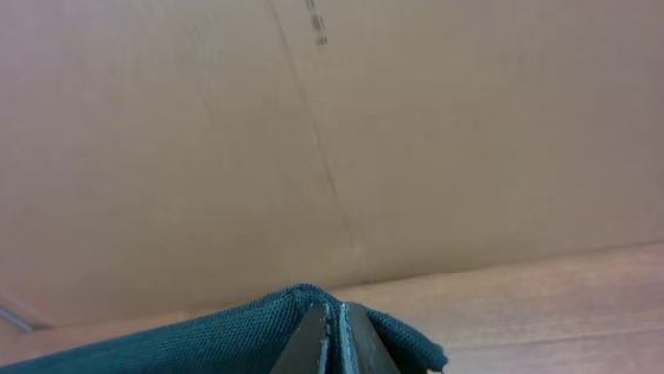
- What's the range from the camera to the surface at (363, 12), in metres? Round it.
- Roughly 0.49 metres from the viewpoint.
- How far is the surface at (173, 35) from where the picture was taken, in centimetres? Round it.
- 51 centimetres.
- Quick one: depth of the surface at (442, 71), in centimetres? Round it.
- Close to 54 centimetres.
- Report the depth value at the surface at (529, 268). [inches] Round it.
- Roughly 29 inches.
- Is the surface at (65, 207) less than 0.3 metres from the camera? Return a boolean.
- false
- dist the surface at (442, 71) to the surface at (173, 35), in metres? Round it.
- Roughly 0.37 metres in a straight line.
